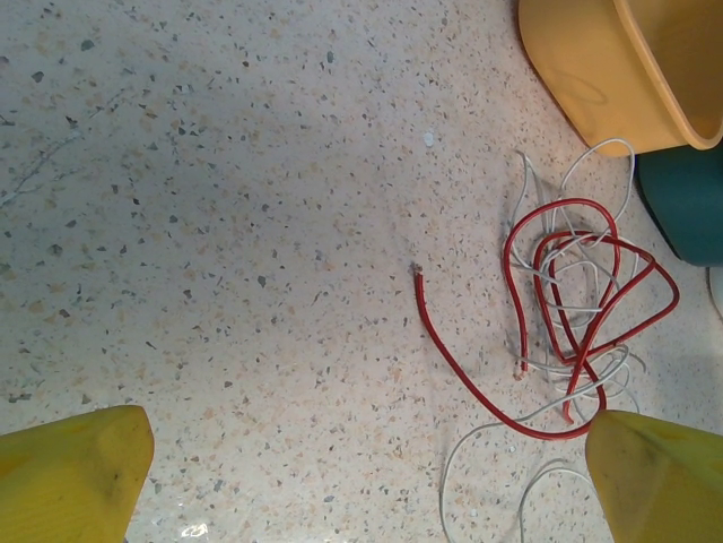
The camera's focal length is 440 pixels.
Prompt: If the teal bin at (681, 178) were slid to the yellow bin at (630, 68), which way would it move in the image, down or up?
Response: up

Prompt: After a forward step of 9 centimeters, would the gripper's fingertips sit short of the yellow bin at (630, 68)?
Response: yes

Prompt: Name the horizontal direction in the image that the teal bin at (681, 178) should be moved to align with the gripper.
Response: left

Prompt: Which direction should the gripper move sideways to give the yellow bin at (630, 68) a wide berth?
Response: left

